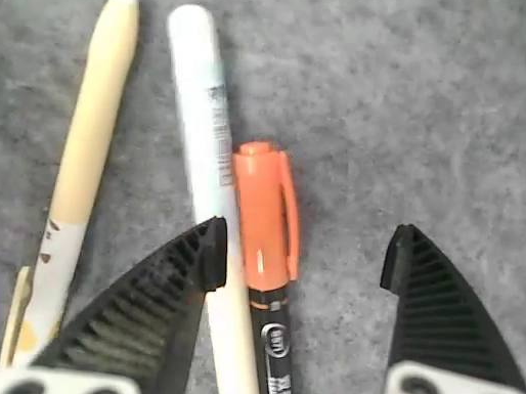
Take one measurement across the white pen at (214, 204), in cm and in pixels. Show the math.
Physical size ≈ 1.3 cm
Edge pixels: (193, 207), (235, 202)
Size in pixels = √((235 - 193)² + (207 - 202)²) = 42 px
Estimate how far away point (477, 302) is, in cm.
9.4
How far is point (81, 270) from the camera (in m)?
0.143
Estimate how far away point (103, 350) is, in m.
0.083
